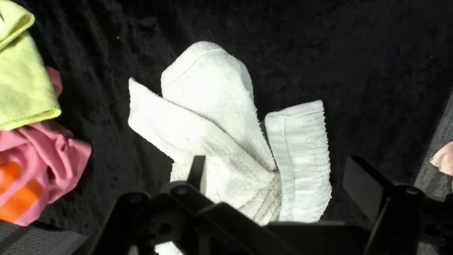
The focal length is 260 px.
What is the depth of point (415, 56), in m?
0.218
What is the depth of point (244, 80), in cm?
22.0
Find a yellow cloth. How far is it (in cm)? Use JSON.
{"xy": [29, 103], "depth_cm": 25.0}
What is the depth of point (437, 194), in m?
0.250
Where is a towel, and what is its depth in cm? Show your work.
Location: (294, 124)
Endpoints: (277, 166), (328, 159)
Span in pixels = √((328 - 277)² + (166 - 159)²) = 51 px
True span ≈ 4.7 cm
Depth = focal length × true span / span in pixels = 260 × 4.7 / 51 = 24.0 cm
